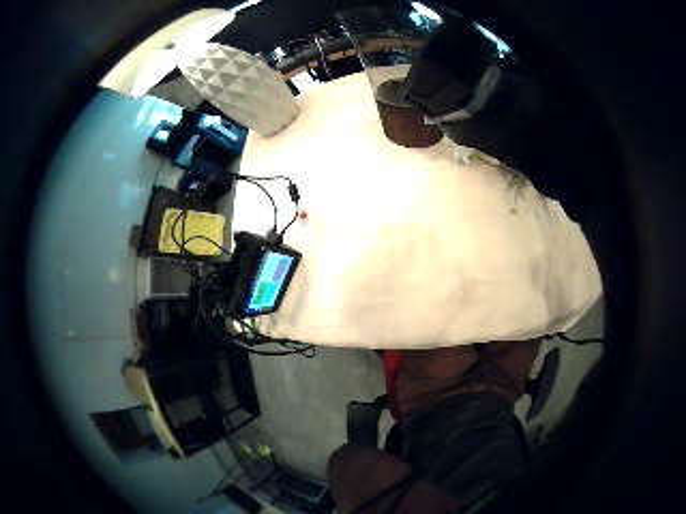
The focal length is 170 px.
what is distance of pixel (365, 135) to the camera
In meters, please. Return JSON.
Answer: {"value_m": 0.241}
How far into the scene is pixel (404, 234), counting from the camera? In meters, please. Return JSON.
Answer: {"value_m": 0.207}
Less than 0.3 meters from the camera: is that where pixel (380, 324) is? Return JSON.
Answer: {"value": true}
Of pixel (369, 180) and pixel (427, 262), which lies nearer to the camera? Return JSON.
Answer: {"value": "pixel (427, 262)"}
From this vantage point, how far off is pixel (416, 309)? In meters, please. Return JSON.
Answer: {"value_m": 0.189}
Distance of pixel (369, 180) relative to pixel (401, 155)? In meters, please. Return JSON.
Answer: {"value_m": 0.073}
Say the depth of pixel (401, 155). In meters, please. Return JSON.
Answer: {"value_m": 0.207}
